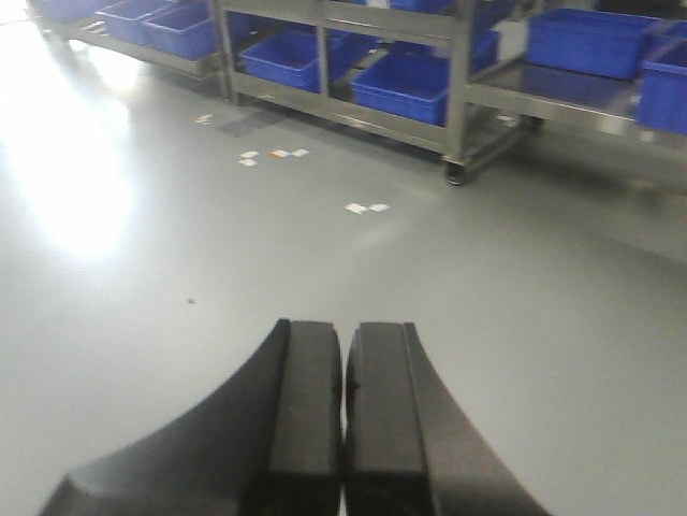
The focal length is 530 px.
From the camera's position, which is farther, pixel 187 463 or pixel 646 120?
pixel 646 120

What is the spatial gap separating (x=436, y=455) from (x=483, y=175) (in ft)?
7.03

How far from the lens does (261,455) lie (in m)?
0.08

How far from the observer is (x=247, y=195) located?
6.790ft

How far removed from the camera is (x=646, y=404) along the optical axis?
45.48 inches

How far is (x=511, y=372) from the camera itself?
124.6cm

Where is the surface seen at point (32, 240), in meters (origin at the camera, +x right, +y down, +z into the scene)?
(-1.013, 0.023, 1.801)

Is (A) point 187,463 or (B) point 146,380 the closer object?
(A) point 187,463

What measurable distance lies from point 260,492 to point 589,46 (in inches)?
85.13

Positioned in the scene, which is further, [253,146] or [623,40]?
[253,146]

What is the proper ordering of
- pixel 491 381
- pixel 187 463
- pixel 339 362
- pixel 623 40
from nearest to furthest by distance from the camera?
pixel 187 463 < pixel 339 362 < pixel 491 381 < pixel 623 40

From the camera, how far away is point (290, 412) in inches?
3.63

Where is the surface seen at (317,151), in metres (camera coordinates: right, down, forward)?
(-0.070, -0.375, 2.407)

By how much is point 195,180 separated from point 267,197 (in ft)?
1.17

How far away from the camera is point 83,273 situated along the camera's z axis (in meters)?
1.64

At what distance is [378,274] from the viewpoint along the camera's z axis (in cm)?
159.6

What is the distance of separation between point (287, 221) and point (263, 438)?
1.81m

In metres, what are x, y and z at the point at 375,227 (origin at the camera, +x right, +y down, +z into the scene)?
(0.147, -0.021, 1.830)

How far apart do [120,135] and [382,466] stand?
2792 mm

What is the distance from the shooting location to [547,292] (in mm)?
1494

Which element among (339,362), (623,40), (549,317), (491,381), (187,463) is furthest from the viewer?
(623,40)

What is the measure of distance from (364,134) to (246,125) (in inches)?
24.39

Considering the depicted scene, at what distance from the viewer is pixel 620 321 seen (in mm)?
1381
